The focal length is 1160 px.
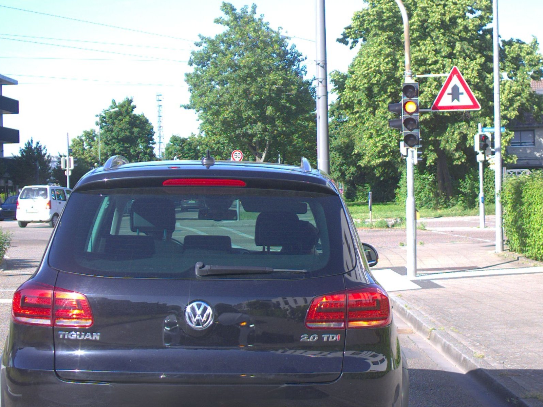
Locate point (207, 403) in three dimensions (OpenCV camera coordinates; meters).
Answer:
(-0.26, 0.81, 4.74)

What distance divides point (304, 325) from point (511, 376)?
464cm

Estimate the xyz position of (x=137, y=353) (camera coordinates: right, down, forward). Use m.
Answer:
(-0.54, 0.60, 4.68)

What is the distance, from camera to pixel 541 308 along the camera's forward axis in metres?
13.7

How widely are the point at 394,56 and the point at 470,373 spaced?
40.0 m

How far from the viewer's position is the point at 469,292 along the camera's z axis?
53.0ft

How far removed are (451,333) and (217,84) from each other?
57.9 metres

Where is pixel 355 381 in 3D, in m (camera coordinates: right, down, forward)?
(0.35, 0.74, 4.86)

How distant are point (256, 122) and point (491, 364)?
196 feet

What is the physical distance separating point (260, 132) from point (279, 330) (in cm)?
6407

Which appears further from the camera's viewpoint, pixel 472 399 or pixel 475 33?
pixel 475 33

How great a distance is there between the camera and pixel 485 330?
1190 cm

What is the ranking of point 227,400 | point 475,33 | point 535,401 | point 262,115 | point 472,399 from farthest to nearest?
point 262,115, point 475,33, point 472,399, point 535,401, point 227,400

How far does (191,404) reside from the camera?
4.48 meters

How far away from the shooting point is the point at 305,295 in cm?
472

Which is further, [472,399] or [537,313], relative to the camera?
[537,313]

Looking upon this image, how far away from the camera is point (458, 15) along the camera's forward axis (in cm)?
4913

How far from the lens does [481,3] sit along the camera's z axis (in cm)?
4919

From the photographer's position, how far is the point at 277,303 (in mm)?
4792

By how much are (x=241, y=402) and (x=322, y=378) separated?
37 cm

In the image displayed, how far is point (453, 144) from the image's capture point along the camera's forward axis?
4911 cm

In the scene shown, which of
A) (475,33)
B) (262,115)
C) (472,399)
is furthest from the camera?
(262,115)

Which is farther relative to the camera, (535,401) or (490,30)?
(490,30)
